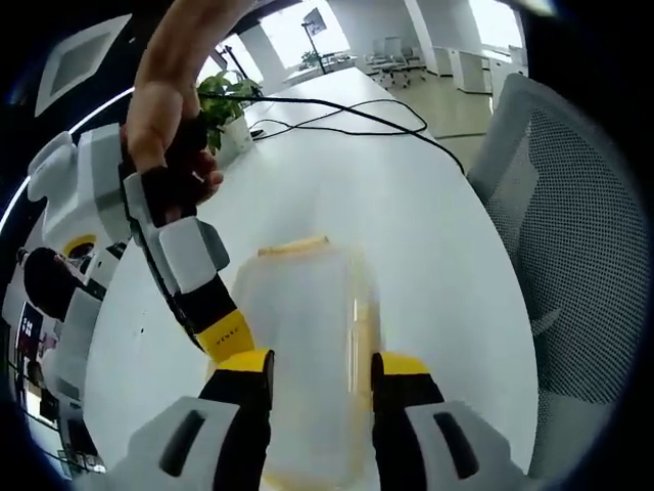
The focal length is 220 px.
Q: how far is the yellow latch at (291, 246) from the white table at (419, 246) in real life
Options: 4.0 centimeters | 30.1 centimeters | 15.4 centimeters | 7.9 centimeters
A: 15.4 centimeters
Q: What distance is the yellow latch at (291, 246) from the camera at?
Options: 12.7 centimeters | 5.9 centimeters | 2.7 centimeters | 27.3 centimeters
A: 27.3 centimeters
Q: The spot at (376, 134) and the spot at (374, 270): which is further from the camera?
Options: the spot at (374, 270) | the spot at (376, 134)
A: the spot at (376, 134)
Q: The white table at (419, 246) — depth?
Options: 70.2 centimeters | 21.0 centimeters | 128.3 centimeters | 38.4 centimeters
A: 21.0 centimeters
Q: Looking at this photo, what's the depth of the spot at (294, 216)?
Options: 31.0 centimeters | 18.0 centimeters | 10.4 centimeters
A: 31.0 centimeters
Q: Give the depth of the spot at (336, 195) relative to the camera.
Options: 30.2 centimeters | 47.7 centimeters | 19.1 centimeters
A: 30.2 centimeters
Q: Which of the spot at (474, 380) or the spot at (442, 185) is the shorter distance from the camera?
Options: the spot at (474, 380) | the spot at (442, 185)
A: the spot at (474, 380)
